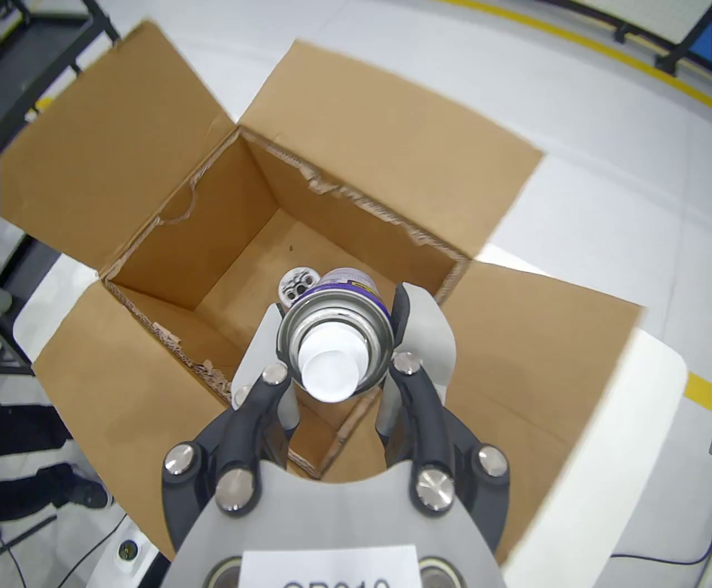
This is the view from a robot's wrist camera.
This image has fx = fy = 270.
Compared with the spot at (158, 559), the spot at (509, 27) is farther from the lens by 92.1 cm.
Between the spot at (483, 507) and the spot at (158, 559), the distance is 80.6 cm.
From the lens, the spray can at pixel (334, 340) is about 9.1 cm away.
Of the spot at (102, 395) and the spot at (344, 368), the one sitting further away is the spot at (102, 395).
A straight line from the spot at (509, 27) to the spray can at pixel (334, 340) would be 221.6 cm long.
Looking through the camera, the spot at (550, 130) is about 119.7 cm away.
